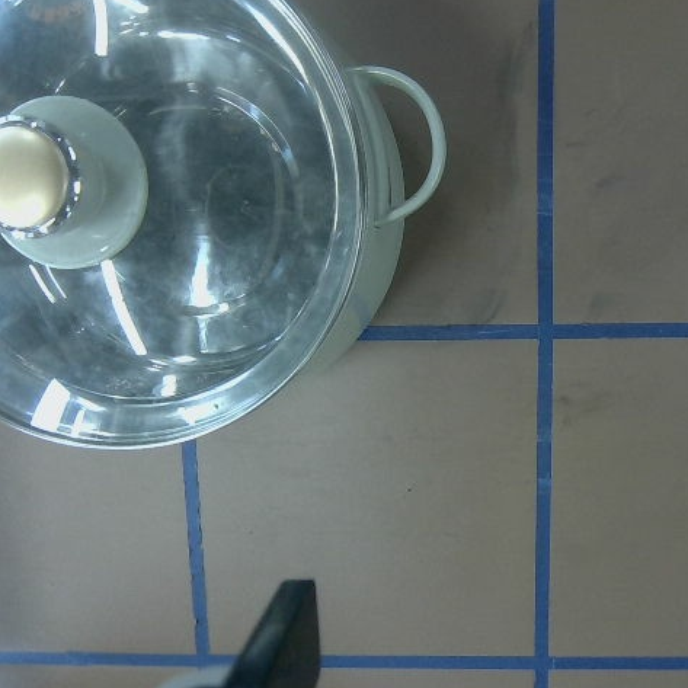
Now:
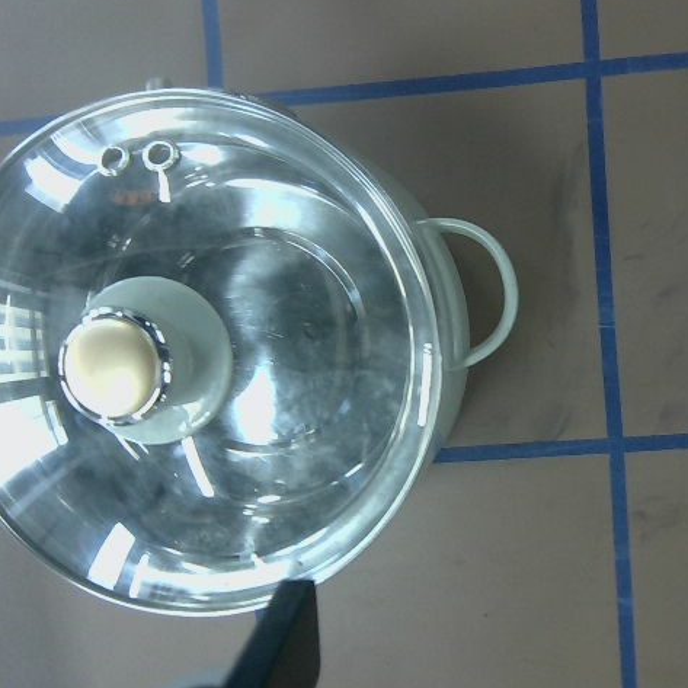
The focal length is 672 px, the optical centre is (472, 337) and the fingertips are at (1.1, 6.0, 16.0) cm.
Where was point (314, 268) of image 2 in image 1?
[248, 128]
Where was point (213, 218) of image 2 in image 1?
[147, 70]
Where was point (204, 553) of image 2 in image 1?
[121, 396]
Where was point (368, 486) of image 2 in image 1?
[286, 333]
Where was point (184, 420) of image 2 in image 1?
[96, 246]
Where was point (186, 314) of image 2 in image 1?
[103, 138]
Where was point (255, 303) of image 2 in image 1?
[186, 160]
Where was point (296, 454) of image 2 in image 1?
[226, 317]
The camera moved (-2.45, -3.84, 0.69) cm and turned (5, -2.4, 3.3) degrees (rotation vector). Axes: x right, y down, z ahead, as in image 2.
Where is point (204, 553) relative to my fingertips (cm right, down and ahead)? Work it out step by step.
Same point in image 1: (121, 396)
Lens distortion: small
Corrected for the turn = (121, 396) rotated by (-5, 2.4, -3.3) degrees = (157, 473)
Parallax in y = 473 - 553 = -80 px
Pixels from centre = 473 - 337 = 136 px
Depth = (focal length * move down - pixels from centre * move ahead) / parallax = (672 * (-3.84) - 136 * 0.69) / (-80) = (-2580.48 - 93.84) / (-80) = -2674.32 / (-80) = 33.4 cm
Right of the camera = (x - centre x) * depth / focal length = (204 - 472) * 33.4 / 672 = -13.3 cm
Down from the camera = (y - centre y) * depth / focal length = (553 - 337) * 33.4 / 672 = 10.7 cm
From the fingertips = (right, down, depth) - fingertips = (-13.3, 10.7, 33.4) - (1.1, 6.0, 16.0) = (-14.4, 4.7, 17.4) cm
Between the fingers? no
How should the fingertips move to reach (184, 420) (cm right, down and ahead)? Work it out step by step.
Same point in image 1: (96, 246)
Lens distortion: small
Corrected for the turn = (96, 246) rotated by (-5, 2.4, -3.3) degrees = (132, 327)
Parallax in y = 327 - 420 = -93 px
Pixels from centre = 327 - 337 = -10 px
Depth = (focal length * move down - pixels from centre * move ahead) / parallax = (672 * (-3.84) - (-10) * 0.69) / (-93) = (-2580.48 - (-6.9)) / (-93) = -2573.58 / (-93) = 27.7 cm
Right of the camera = (x - centre x) * depth / focal length = (184 - 472) * 27.7 / 672 = -11.9 cm
Down from the camera = (y - centre y) * depth / focal length = (420 - 337) * 27.7 / 672 = 3.4 cm
From the fingertips = (right, down, depth) - fingertips = (-11.9, 3.4, 27.7) - (1.1, 6.0, 16.0) = (-13.0, -2.6, 11.7) cm
Between the fingers? no
